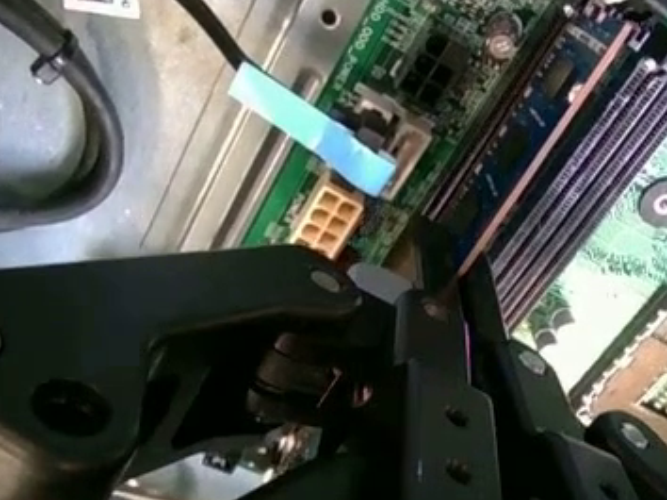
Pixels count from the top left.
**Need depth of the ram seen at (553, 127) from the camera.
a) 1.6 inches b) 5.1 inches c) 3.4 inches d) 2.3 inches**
b

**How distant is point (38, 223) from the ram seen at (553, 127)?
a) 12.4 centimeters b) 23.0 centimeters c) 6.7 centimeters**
a

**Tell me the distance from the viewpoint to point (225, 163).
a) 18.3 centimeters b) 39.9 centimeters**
a

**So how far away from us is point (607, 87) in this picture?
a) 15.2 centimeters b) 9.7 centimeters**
a

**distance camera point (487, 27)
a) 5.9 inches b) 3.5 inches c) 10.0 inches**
a

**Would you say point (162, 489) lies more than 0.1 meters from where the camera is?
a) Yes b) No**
a

